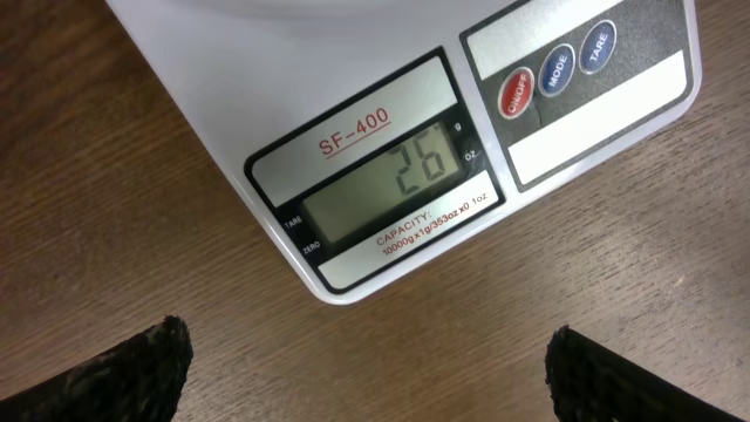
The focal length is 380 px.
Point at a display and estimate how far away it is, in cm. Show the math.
Position in the image: (415, 165)
Edges: (314, 223), (450, 145)
Size in pixels = √((450 - 314)² + (223 - 145)²) = 157 px
Real size ≈ 5.0 cm
Distance = focal length · real size / size in pixels = 380 · 5.0 / 157 = 12.1 cm
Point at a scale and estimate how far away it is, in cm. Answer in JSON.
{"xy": [394, 117], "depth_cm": 11.4}
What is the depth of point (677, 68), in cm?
12.4
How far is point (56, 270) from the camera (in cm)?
13.5
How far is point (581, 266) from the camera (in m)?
0.159
